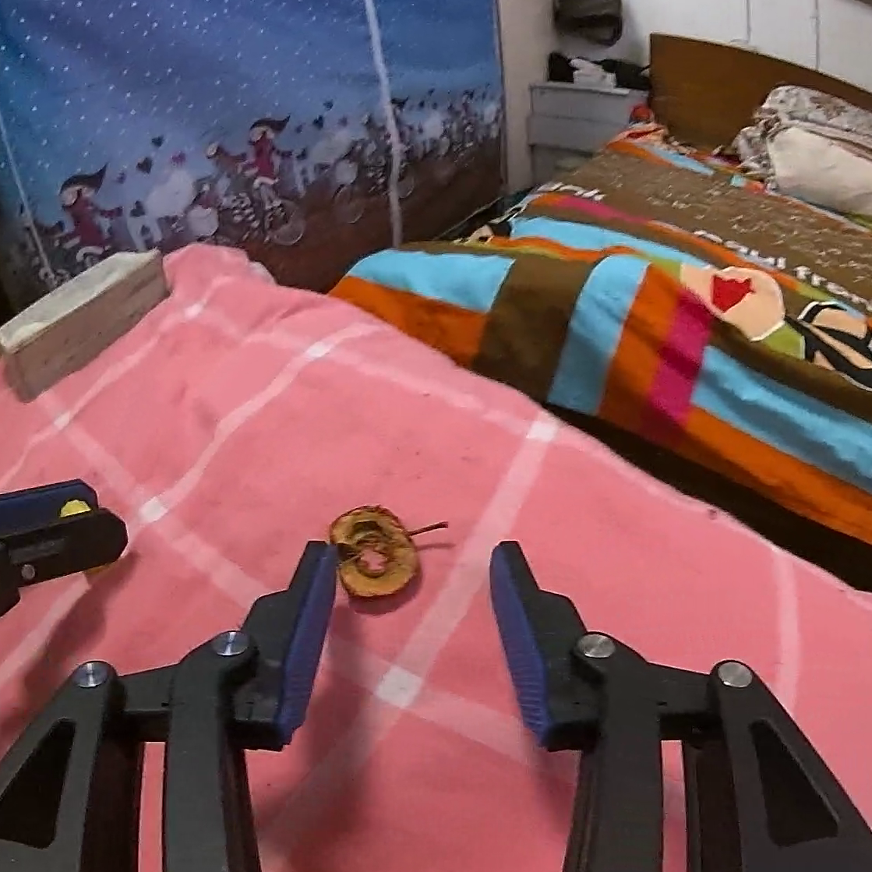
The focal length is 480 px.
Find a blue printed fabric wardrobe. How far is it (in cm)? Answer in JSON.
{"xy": [224, 82], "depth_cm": 60.3}
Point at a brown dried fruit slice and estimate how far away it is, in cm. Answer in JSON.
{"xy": [374, 553], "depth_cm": 13.0}
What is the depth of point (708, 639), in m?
0.103
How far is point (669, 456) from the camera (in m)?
0.360
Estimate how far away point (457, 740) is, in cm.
9.3
